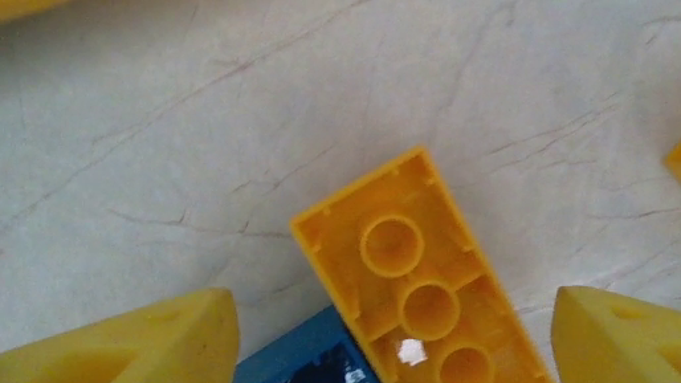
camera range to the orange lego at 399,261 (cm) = 10.8
